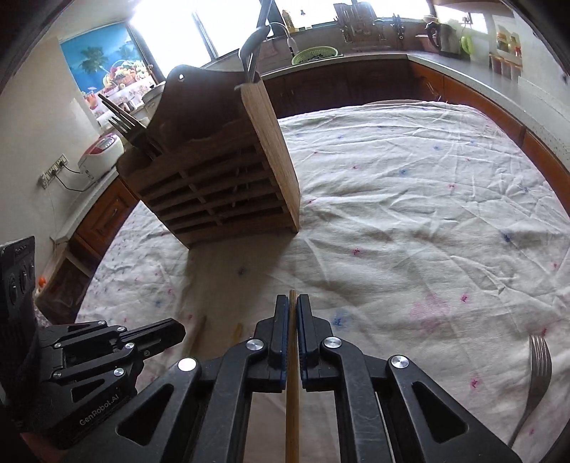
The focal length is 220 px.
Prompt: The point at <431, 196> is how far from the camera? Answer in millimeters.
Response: 181 mm

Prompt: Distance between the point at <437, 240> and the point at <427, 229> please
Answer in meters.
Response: 0.014 m

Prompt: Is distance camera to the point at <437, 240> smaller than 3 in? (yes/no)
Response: no

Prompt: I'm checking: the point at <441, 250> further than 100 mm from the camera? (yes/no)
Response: yes

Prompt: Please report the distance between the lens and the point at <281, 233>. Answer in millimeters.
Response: 213 mm

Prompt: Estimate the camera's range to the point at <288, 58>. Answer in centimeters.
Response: 120.6 cm

